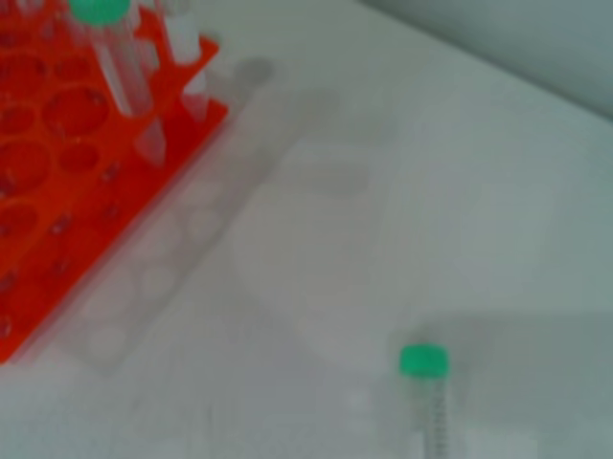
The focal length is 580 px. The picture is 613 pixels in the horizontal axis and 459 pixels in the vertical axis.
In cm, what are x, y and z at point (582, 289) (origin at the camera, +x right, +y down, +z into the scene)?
(14.8, 3.2, 32.2)

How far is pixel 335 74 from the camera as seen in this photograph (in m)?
0.39

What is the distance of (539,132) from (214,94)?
0.692ft

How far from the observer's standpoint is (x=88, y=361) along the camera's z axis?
0.29 meters

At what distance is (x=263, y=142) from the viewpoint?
1.188 ft

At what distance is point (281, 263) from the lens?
1.065 feet

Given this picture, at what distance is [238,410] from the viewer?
0.29 metres

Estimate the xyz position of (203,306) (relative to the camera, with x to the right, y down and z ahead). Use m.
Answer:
(-0.059, 0.041, 0.311)

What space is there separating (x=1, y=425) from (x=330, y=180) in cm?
21.4

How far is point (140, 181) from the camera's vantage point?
1.093ft

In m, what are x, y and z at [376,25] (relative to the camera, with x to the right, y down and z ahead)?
(0.045, -0.146, 0.414)

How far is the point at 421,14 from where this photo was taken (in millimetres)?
425

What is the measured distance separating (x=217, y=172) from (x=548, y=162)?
0.668 feet

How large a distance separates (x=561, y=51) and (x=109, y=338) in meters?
0.33

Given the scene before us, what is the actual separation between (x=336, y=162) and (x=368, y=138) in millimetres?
28

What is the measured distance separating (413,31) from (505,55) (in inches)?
2.64

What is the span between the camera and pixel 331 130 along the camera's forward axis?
0.37 meters

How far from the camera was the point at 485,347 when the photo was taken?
11.97 inches
